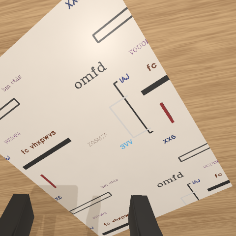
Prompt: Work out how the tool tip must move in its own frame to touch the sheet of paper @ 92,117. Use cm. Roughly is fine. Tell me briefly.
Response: 1cm right, 0cm up and 11cm forward.

